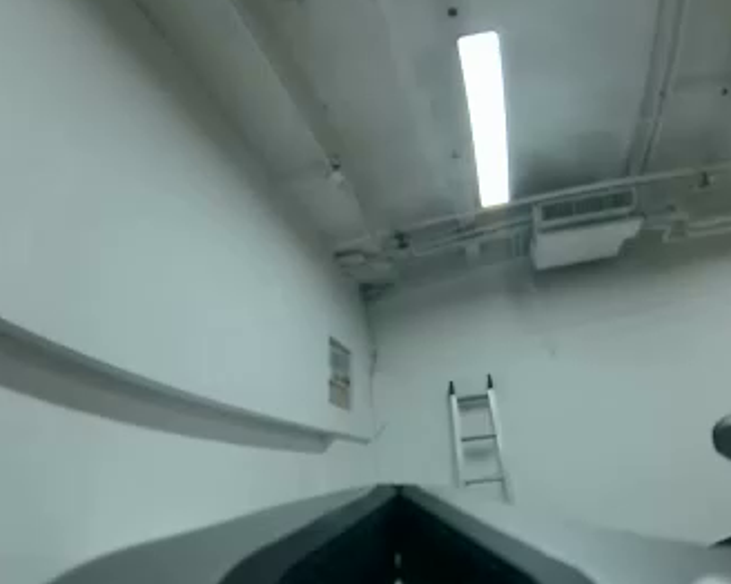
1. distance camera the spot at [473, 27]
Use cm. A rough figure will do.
148 cm
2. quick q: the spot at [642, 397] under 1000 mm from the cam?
no
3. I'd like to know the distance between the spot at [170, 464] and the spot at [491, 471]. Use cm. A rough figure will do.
213 cm
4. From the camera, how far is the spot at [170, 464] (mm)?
1067 mm
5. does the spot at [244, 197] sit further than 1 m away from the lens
yes
